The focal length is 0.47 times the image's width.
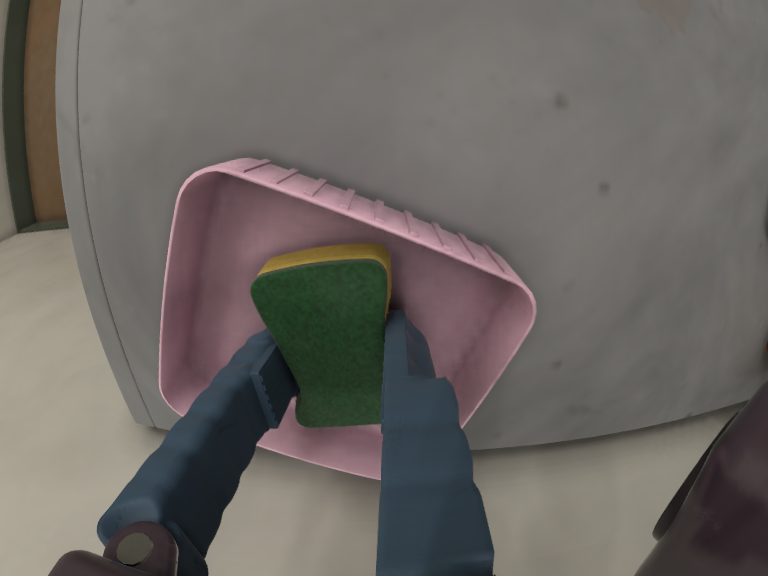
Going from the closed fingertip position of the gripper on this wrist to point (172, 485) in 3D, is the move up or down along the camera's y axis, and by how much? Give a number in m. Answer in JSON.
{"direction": "down", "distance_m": 0.028}

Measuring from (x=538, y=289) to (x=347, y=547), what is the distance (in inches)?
8.07

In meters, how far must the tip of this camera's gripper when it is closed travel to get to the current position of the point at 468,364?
0.052

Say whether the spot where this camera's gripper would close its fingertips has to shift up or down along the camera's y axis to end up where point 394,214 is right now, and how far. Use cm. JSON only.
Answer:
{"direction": "up", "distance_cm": 6.3}

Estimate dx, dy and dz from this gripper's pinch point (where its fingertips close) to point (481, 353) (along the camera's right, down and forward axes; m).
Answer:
(0.052, 0.008, 0.006)

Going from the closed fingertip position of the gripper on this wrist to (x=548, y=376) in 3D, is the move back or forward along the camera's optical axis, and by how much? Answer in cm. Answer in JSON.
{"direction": "forward", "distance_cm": 3.9}

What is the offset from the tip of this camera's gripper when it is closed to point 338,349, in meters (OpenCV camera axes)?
(-0.025, 0.000, -0.021)

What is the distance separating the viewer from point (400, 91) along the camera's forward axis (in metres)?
0.158

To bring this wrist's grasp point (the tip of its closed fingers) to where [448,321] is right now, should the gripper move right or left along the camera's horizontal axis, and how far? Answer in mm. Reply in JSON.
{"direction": "right", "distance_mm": 34}

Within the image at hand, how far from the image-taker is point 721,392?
0.255m

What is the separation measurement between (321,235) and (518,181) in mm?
107

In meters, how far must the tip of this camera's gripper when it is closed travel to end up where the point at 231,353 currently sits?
0.105

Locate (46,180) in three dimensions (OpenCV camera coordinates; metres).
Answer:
(-1.376, -0.438, 0.980)

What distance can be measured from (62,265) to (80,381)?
0.553 metres

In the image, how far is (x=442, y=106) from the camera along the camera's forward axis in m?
0.161

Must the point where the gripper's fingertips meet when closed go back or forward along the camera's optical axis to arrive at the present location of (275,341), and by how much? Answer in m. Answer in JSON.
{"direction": "back", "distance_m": 0.024}

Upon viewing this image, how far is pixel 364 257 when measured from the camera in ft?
0.526

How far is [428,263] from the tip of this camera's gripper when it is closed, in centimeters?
4.7

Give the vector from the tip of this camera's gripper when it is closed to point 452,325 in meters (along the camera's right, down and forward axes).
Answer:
(0.037, -0.007, 0.018)

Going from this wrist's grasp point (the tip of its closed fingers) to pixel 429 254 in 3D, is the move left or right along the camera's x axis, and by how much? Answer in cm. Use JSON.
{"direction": "right", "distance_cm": 2.1}
